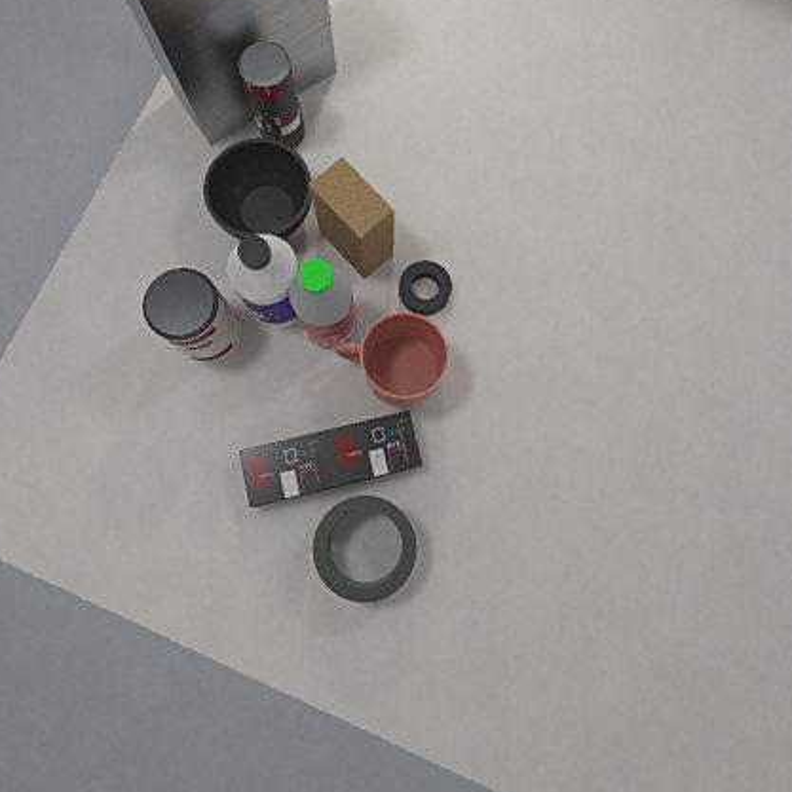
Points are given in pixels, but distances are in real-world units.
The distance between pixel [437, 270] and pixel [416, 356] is 0.10 metres.
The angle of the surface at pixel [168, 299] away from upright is 90°.
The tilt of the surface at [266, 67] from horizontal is 0°.
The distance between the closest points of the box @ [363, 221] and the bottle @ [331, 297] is 0.03 metres.
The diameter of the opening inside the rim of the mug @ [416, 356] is 0.08 metres.
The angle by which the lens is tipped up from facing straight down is 9°.
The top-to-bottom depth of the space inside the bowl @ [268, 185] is 0.06 metres.
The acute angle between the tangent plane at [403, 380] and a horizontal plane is 0°.
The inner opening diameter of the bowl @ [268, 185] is 0.11 metres.
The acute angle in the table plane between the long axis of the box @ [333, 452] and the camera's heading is 72°.
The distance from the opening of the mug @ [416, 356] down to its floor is 0.08 metres.
